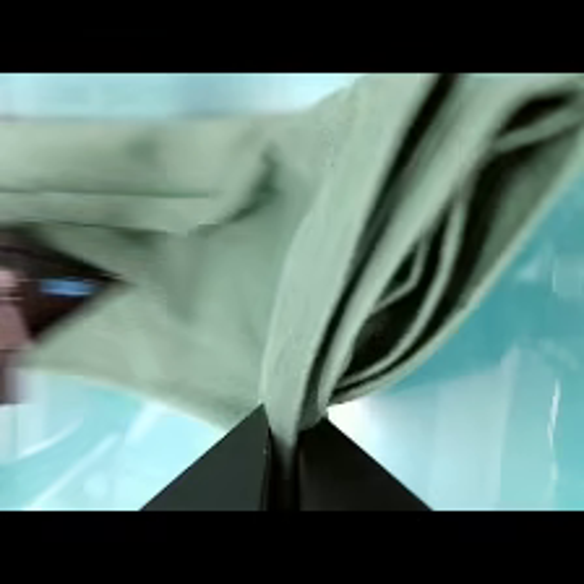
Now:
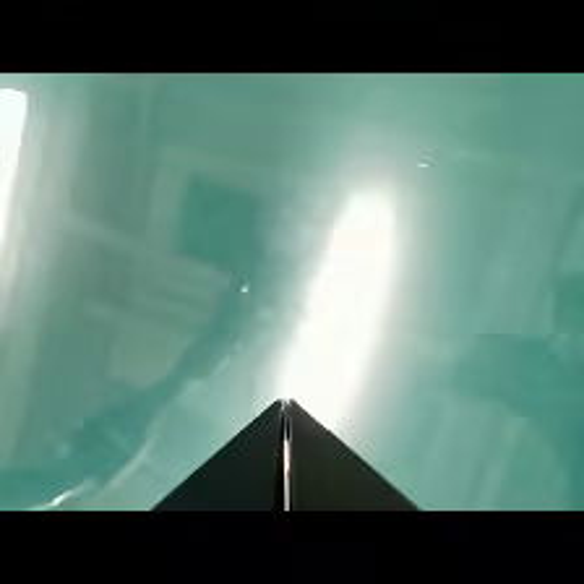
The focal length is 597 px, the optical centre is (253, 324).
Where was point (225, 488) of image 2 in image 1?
on the gripper
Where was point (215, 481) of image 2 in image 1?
on the gripper
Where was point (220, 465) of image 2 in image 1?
on the gripper
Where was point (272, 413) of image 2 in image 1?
on the gripper
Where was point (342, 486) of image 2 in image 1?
on the gripper
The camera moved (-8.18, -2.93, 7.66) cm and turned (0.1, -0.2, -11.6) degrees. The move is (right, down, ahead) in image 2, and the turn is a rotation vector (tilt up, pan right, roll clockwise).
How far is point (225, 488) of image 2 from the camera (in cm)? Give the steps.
Same point in image 1: it moves with the camera, so can't triangulate
Depth ≈ 11.3 cm
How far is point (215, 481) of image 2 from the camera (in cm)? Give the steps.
Same point in image 1: it moves with the camera, so can't triangulate
Depth ≈ 11.7 cm
